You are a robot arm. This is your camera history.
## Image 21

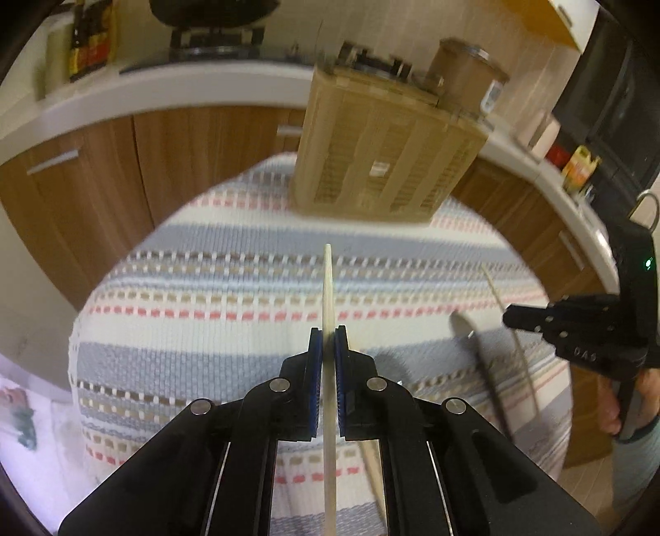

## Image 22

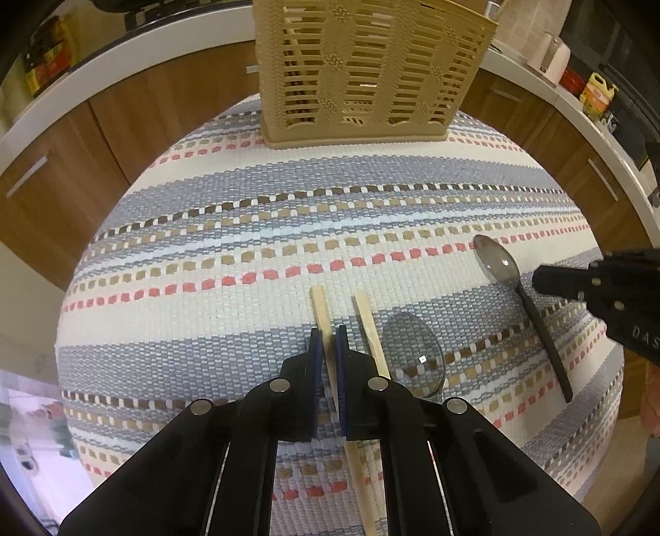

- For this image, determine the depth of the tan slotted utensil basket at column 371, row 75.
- roughly 137 millimeters
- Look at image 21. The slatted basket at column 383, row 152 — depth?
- roughly 204 millimeters
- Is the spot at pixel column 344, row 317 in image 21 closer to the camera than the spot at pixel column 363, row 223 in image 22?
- no
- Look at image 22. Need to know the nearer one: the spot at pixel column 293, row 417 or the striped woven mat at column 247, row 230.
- the spot at pixel column 293, row 417
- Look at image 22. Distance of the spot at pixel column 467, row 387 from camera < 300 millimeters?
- yes
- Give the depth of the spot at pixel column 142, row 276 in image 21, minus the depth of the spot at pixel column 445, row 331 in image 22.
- 40 millimeters
